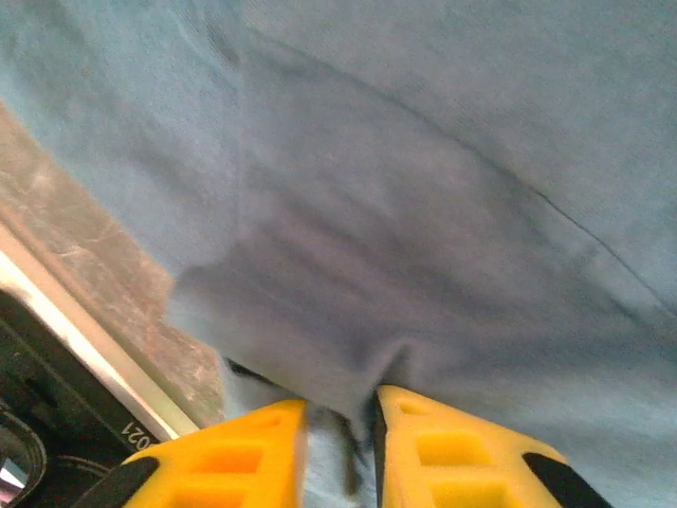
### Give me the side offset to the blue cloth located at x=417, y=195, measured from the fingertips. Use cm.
1.9 right

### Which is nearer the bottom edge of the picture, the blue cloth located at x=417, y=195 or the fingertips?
the fingertips

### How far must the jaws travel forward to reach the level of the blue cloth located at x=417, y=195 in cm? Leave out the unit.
2.9

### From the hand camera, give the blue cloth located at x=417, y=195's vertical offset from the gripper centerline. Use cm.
4.1 up

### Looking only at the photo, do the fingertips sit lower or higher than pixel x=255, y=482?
higher

